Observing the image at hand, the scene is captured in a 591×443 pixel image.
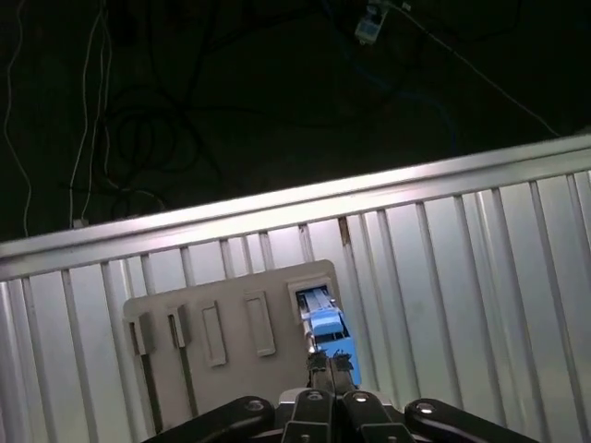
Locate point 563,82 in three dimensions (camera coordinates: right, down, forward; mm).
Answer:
(893, -477, 1201)

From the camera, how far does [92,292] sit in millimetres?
356

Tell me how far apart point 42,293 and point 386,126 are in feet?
3.510

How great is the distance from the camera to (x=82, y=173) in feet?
3.944

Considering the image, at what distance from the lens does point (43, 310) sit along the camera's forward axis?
354 millimetres

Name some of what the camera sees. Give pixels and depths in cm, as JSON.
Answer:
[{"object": "disk", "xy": [323, 321], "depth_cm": 20.4}]

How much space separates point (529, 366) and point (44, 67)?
4.993ft

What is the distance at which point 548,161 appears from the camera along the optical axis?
1.210 feet

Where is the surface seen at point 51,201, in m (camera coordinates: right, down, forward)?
(-0.813, -0.081, 1.204)

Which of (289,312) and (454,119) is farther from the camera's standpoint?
(454,119)

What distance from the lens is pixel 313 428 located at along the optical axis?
0.093 metres

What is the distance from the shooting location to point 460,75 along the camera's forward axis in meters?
1.194

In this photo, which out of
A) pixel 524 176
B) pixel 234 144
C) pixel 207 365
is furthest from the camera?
pixel 234 144

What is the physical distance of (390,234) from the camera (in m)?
0.365

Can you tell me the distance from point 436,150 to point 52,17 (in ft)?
4.427

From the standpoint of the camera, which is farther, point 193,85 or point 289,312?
point 193,85

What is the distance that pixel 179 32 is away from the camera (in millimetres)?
1184

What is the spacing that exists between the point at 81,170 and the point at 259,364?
1.135 m
